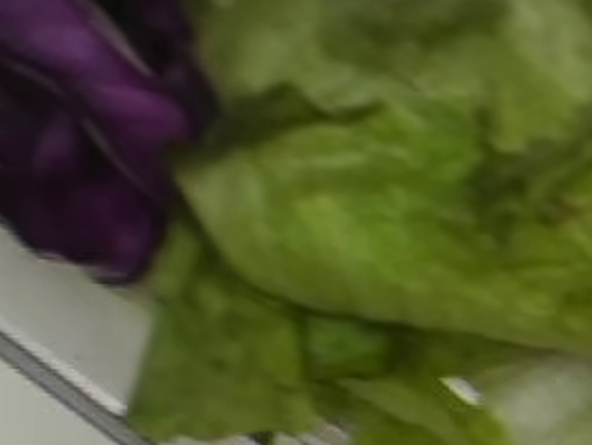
What's the distance to the point at 304,148 from the camera position?
[A] 1.5 inches
[B] 6.5 inches
[C] 3.1 inches
[D] 13.4 inches
=> B
Work out how far the point at 70,437 is from the camera's viewpoint.
[A] 8.4 inches
[B] 16.3 inches
[C] 31.6 inches
[D] 4.4 inches
=> A
distance from camera to the point at 463,108?
[A] 6.5 inches
[B] 26.2 inches
[C] 10.3 inches
[D] 16.5 inches
=> A
I'm checking: the point at 72,200 further than 13 inches from the camera?
[A] No
[B] Yes
=> A
